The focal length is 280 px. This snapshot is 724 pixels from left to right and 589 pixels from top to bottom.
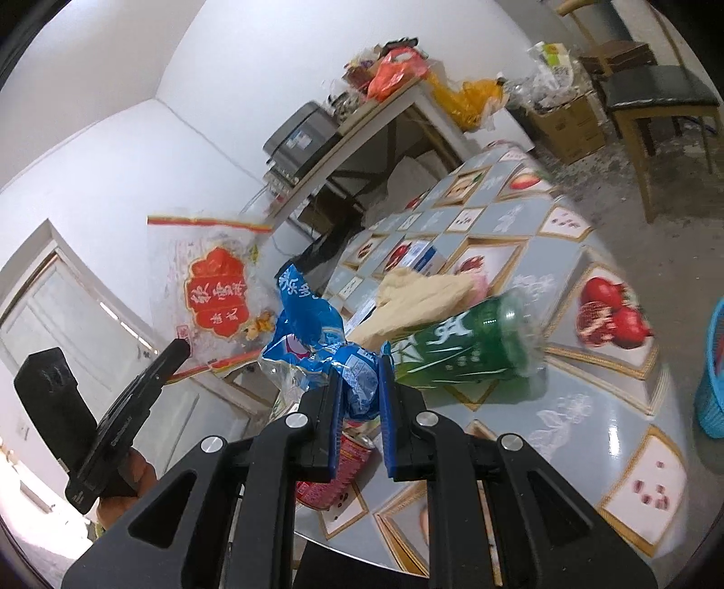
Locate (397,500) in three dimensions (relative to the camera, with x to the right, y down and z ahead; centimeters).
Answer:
(3.5, 18.6, 20.8)

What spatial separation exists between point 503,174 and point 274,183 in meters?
1.038

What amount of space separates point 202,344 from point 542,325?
30.1 cm

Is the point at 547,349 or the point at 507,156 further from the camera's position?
the point at 507,156

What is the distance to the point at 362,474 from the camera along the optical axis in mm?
259

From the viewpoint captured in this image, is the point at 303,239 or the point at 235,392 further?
the point at 303,239

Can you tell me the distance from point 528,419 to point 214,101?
2911mm

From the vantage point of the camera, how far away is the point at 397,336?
257 millimetres

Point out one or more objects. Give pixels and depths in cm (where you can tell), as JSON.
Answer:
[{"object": "green bottle", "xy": [471, 349], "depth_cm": 19.5}, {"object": "blue wrapper", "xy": [317, 345], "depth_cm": 13.5}, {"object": "blue basket", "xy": [713, 376]}]

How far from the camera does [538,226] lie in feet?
0.954

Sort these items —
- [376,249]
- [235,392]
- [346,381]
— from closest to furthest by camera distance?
[346,381] < [376,249] < [235,392]

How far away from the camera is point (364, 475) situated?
0.257 metres

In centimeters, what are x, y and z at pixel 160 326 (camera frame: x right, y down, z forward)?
(-16.2, 2.2, 18.5)

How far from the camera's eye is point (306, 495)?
223 mm

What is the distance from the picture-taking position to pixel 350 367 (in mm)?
109

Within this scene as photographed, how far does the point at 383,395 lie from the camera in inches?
3.56

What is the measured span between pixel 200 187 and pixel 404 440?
2.545 m

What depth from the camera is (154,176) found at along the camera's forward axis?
1693 millimetres
